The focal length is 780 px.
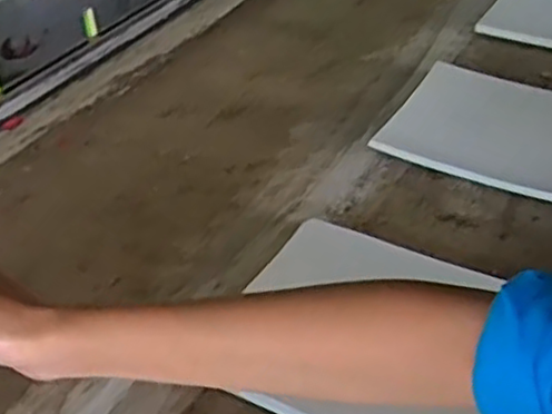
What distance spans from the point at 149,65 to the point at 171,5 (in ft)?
0.535

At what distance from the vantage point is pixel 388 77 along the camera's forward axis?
1.087 metres

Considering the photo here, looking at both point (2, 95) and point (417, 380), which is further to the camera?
point (2, 95)

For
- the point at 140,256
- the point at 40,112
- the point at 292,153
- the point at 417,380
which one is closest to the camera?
the point at 417,380

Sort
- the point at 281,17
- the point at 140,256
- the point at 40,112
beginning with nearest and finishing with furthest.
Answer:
the point at 140,256, the point at 40,112, the point at 281,17

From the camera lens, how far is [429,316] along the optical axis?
14.97 inches

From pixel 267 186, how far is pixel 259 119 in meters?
0.132

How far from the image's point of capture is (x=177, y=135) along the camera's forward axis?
0.989 meters

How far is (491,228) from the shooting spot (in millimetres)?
840

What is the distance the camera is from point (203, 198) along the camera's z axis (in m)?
0.909

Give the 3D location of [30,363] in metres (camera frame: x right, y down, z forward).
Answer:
(-0.121, 0.078, 0.395)

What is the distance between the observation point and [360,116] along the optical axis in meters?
1.037

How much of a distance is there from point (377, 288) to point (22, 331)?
6.91 inches

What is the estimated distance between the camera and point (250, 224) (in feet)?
2.872

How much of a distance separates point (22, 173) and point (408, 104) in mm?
483

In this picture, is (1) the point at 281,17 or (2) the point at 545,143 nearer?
(2) the point at 545,143

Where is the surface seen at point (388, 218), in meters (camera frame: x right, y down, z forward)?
(0.123, 0.013, 0.851)

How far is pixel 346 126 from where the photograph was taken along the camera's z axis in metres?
1.018

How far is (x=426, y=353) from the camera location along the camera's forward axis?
0.382 meters

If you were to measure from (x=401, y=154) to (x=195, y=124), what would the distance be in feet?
0.894

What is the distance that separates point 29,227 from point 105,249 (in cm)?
8.7

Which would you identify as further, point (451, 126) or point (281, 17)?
point (281, 17)

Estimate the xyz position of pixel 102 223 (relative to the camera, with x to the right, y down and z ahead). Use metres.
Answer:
(-0.190, 0.018, 0.874)
